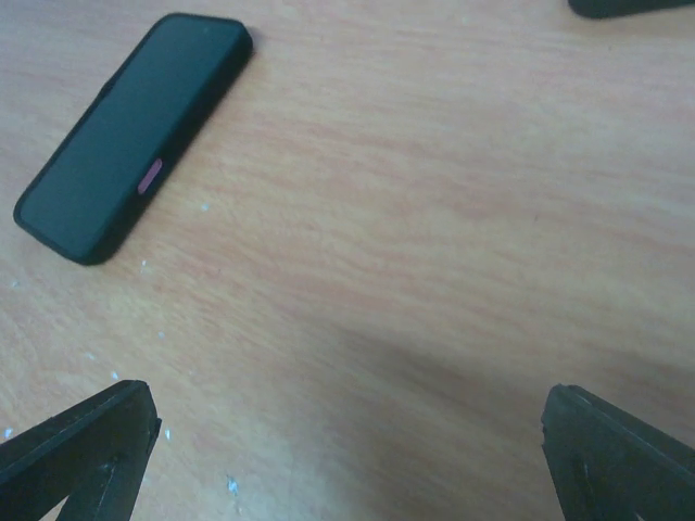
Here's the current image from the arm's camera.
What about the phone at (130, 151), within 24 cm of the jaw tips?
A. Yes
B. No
A
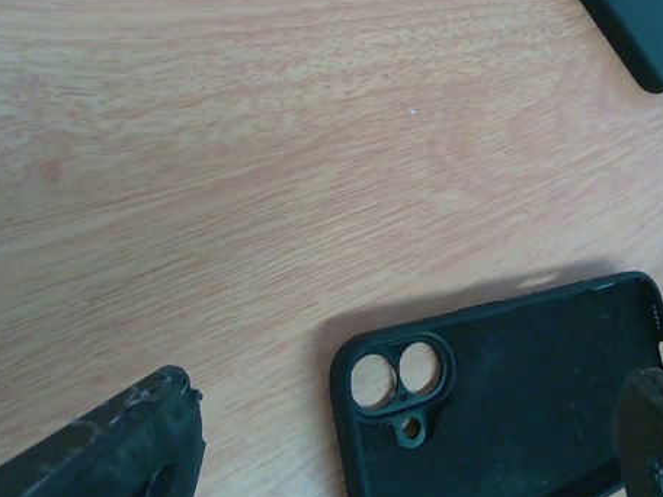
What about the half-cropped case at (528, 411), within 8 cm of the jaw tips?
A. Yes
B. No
B
